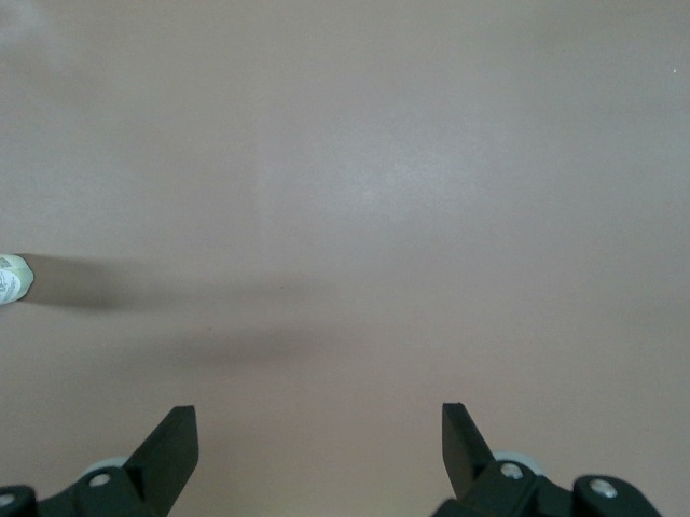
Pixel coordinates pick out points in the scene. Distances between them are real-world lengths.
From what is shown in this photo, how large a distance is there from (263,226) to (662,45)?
66.4 cm

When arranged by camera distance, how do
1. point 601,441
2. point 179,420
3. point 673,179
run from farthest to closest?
point 601,441
point 673,179
point 179,420

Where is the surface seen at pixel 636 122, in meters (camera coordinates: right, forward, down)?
(0.447, 0.639, -0.214)

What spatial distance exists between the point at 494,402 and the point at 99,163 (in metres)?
0.720

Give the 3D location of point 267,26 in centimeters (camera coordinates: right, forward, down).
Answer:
(-11.6, 60.3, -34.1)

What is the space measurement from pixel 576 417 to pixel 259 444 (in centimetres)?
52.7

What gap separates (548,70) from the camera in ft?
2.051

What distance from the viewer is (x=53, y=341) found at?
0.643 m

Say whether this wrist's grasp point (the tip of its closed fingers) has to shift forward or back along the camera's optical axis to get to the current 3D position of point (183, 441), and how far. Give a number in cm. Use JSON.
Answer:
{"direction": "back", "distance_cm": 2.6}

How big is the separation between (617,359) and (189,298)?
0.698m

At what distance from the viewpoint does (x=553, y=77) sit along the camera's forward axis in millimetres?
627

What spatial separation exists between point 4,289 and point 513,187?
0.749 m

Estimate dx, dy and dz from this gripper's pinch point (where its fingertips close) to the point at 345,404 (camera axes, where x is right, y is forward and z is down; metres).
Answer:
(0.007, 0.509, 0.174)

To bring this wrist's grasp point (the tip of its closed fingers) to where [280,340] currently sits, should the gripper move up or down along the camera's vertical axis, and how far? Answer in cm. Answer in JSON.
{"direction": "down", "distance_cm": 6.7}

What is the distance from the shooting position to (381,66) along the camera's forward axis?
615mm

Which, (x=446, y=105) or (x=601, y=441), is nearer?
(x=446, y=105)

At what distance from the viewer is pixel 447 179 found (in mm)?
638

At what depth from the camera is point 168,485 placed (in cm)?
13.0

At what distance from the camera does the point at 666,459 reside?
0.705 metres

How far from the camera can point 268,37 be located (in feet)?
1.983

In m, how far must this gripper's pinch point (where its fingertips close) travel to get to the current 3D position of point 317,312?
0.492

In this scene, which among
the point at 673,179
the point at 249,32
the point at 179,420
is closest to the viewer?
the point at 179,420

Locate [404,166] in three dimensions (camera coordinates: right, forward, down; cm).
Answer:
(8.7, 63.4, -14.3)

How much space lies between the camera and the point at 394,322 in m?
0.660

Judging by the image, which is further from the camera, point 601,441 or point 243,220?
point 601,441

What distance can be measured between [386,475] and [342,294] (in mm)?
316

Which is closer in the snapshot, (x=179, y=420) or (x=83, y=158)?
(x=179, y=420)
